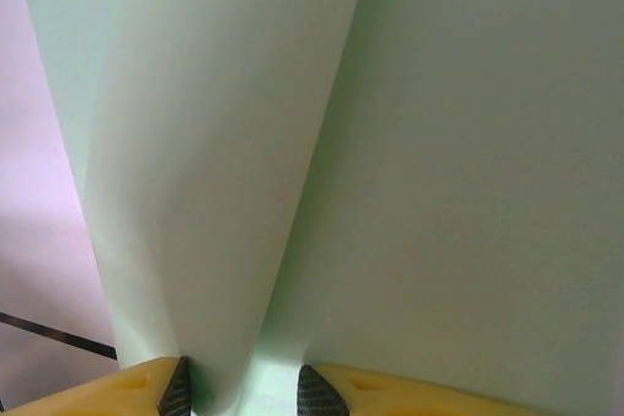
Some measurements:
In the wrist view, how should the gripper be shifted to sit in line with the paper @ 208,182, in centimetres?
left 0.8 centimeters, then up 3.7 centimeters
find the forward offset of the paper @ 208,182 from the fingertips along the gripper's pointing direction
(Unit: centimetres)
1.0 centimeters
